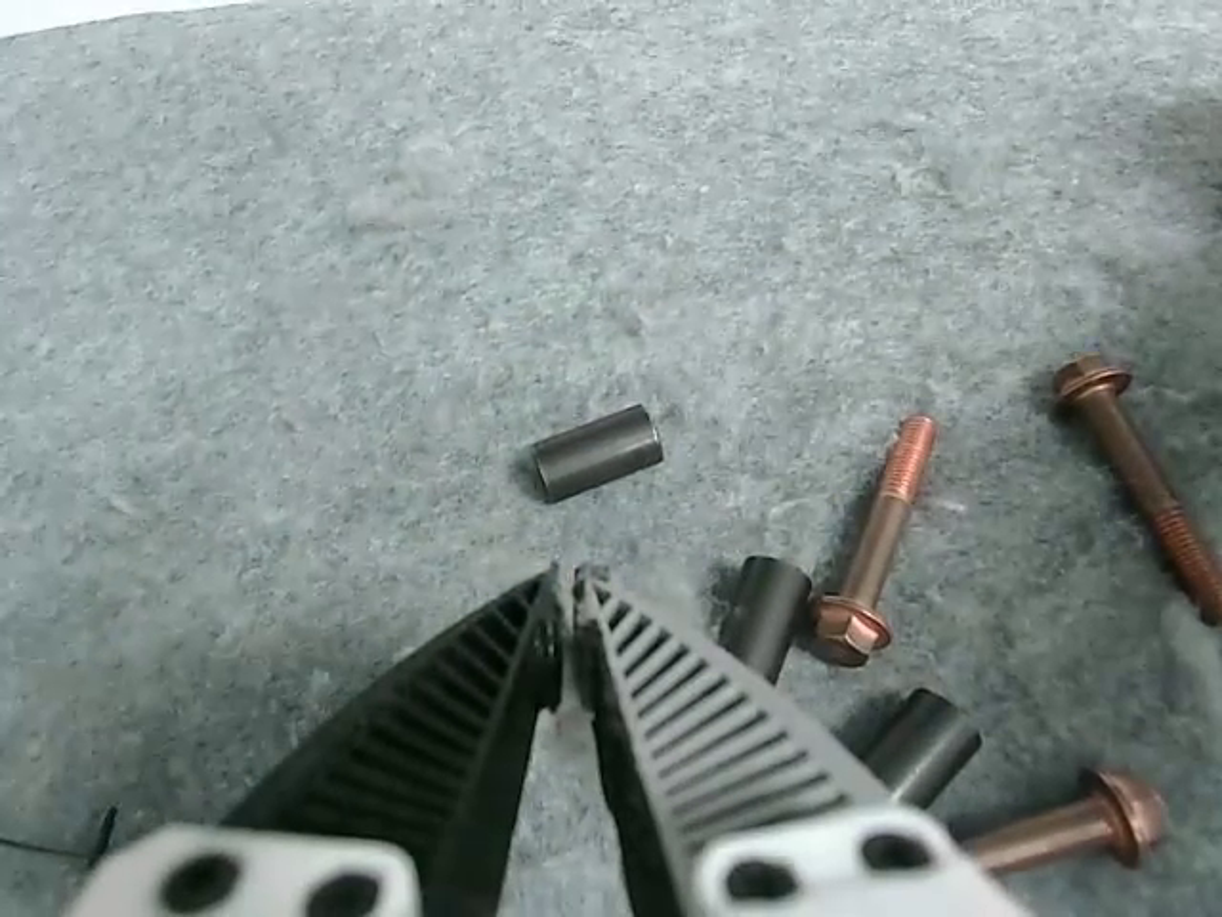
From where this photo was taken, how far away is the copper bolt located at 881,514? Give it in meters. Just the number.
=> 0.217
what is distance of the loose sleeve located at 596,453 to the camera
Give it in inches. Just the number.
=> 9.0
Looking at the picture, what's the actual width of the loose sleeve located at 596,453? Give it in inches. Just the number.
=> 0.7
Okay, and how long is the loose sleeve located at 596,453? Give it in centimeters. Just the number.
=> 3.4
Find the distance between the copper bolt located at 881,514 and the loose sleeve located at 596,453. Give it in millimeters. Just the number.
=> 74
